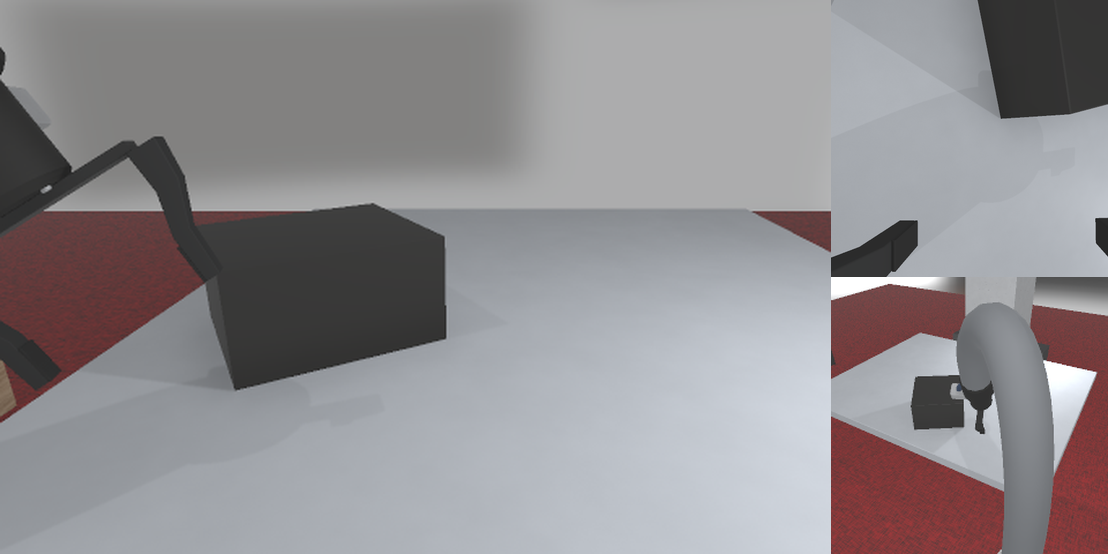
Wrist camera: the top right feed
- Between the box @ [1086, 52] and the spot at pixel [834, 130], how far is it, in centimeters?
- 16.8 cm
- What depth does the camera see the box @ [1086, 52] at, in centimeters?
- I'd say 11.3 cm.
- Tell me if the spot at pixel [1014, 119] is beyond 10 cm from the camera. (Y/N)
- Y
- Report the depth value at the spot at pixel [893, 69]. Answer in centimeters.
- Around 16.7 cm.
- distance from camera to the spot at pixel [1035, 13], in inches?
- Somewhere near 4.7 in.
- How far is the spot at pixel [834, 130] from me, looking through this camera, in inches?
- Its depth is about 6.2 in.
